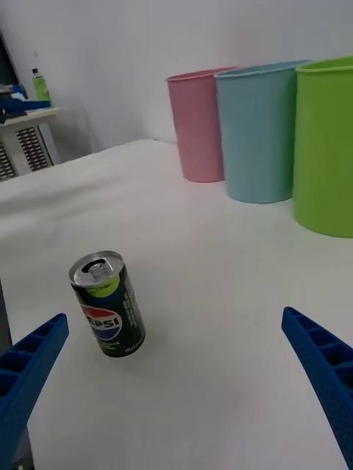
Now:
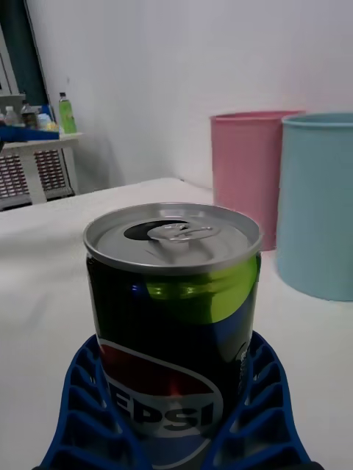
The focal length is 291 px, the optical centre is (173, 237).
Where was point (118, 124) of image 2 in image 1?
[92, 94]
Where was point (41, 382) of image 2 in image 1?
[66, 267]
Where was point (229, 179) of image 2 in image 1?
[185, 127]
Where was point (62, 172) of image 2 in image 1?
[41, 148]
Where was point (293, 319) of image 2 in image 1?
[232, 217]
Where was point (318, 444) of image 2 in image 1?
[236, 268]
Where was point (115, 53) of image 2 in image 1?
[82, 24]
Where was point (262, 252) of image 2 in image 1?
[217, 182]
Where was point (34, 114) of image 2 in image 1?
[10, 94]
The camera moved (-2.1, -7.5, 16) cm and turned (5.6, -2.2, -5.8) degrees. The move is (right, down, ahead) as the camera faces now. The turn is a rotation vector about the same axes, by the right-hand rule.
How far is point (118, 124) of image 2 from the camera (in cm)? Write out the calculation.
In image 1: (92, 94)
Lens distortion: small
With the camera's turn undone = (92, 94) rotated by (-5.6, 2.2, 5.8) degrees = (120, 122)
Shift in x = 120 − 118 = 2 px, too small to triangulate
Depth by eye ≈ 137.0 cm
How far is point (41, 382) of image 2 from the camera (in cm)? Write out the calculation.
In image 1: (66, 267)
Lens distortion: too large to triangulate
Depth by eye ≈ 29.7 cm
